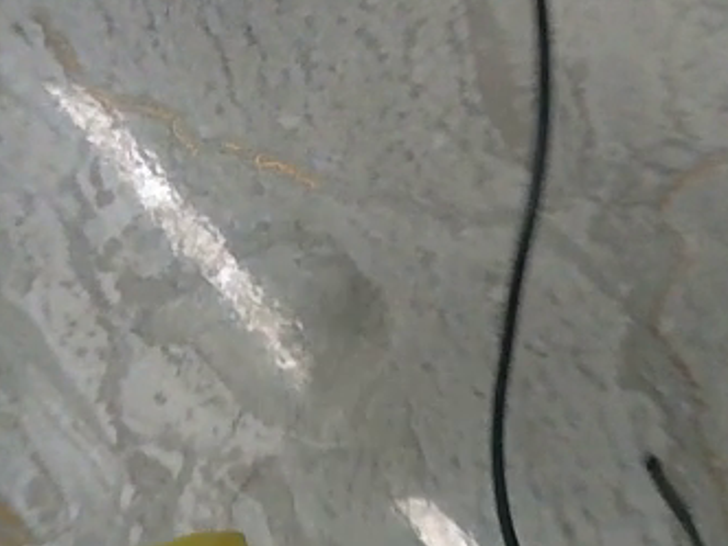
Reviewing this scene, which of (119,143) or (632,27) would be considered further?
(119,143)

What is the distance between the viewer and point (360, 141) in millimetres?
121

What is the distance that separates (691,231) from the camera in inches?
4.43

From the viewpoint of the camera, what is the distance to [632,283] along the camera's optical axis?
116mm

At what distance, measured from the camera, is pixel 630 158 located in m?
0.113

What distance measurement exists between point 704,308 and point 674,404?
1.5 centimetres

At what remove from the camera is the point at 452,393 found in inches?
4.89

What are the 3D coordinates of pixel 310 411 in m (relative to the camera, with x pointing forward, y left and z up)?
(0.130, 0.008, -0.020)

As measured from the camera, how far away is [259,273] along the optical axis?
0.421 ft

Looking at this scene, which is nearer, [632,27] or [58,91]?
[632,27]

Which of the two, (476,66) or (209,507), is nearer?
(476,66)

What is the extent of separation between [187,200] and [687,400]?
77 mm

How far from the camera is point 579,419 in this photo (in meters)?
0.120

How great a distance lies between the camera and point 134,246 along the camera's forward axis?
0.132m

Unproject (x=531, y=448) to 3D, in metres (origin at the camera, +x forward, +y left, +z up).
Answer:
(0.123, -0.024, -0.025)

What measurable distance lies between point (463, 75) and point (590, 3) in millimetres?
20

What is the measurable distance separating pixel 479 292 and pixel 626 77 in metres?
0.036

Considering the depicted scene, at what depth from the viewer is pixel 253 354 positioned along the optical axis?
131 millimetres

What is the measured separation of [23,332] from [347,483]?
2.14 inches

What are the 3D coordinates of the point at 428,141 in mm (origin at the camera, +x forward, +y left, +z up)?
(119, -9, 18)

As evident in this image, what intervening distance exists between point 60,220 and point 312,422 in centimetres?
4.8
